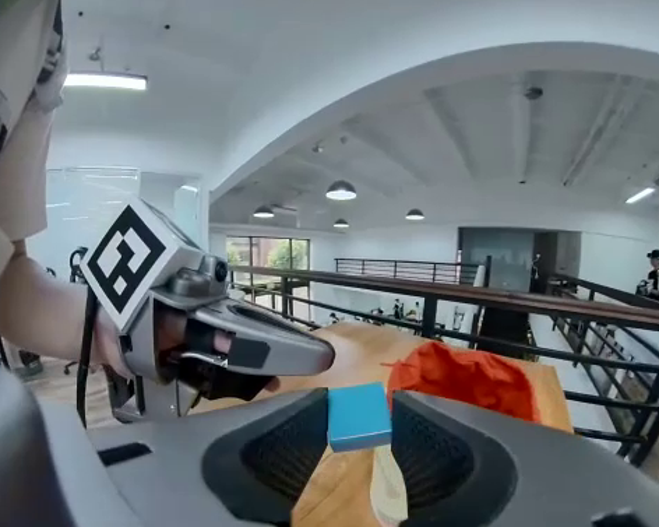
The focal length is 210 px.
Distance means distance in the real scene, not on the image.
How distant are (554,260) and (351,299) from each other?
7.664 metres

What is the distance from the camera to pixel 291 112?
5.546ft

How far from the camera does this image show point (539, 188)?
4.047m

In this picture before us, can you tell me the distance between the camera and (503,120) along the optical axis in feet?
8.875

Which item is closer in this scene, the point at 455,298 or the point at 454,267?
the point at 455,298

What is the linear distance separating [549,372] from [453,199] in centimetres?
654.6

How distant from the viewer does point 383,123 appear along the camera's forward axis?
11.726 feet

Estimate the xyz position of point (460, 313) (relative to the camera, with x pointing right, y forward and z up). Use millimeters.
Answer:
(3990, 5567, -1489)

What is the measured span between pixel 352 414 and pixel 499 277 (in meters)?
7.498

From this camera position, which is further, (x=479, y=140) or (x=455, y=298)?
(x=479, y=140)

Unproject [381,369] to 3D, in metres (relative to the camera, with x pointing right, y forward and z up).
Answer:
(0.166, 0.621, -0.348)

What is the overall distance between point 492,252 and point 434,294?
647.1 cm

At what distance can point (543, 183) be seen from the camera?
3.959 metres

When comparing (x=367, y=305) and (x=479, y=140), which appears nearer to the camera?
(x=479, y=140)

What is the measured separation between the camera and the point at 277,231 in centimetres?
733.8

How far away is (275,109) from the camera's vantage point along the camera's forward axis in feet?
6.253

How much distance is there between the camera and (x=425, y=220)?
641.2 cm

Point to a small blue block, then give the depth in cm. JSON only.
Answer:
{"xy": [360, 417], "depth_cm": 9.5}
